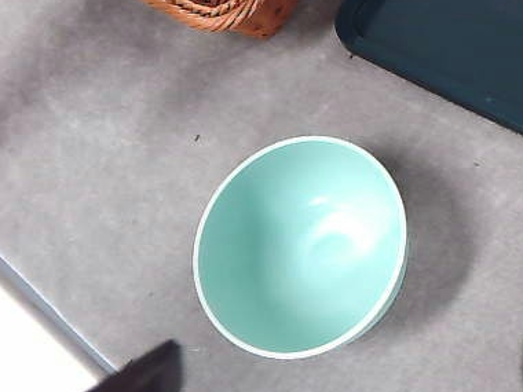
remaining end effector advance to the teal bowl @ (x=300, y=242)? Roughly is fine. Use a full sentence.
The fingertips would draw even with the teal bowl after a forward move of 242mm.
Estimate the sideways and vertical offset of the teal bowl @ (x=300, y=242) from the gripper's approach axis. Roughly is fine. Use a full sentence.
The sideways and vertical offset from the gripper's axis to the teal bowl @ (x=300, y=242) is 32mm to the left and 84mm down.
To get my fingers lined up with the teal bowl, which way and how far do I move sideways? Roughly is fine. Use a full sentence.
Compared with the fingertips, the teal bowl sits off to the side by 32mm to the left.
